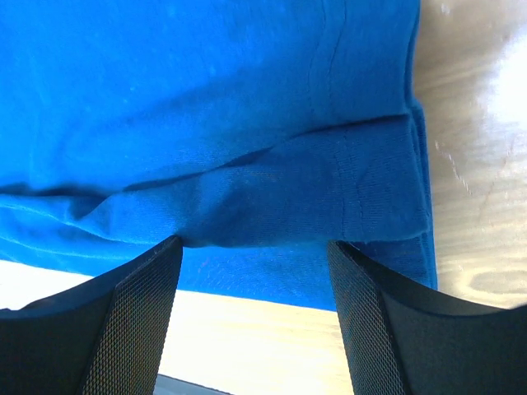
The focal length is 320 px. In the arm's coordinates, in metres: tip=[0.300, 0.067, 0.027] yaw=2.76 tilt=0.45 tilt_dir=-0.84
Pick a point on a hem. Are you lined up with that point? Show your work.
Hem: at (349, 197)
Where the gripper would land: (252, 241)
Offset right in the picture ≈ 0.038 m
Offset up in the picture ≈ 0.032 m
Picture right, in the arm's axes = (cos(yaw), sin(yaw)) = (cos(2.76), sin(2.76)) = (-0.928, 0.372)
Picture up, in the arm's axes = (-sin(yaw), cos(yaw)) = (-0.372, -0.928)
Move = offset right × picture right + offset up × picture up = 0.038 × (-0.928, 0.372) + 0.032 × (-0.372, -0.928) = (-0.047, -0.016) m
New position = tip + move = (0.300, 0.067) + (-0.047, -0.016) = (0.253, 0.051) m
Length of the move = √((-0.047)² + (-0.016)²) = 0.050 m
Lined up (within 0.02 m)? 0.050 ≥ 0.02, so no
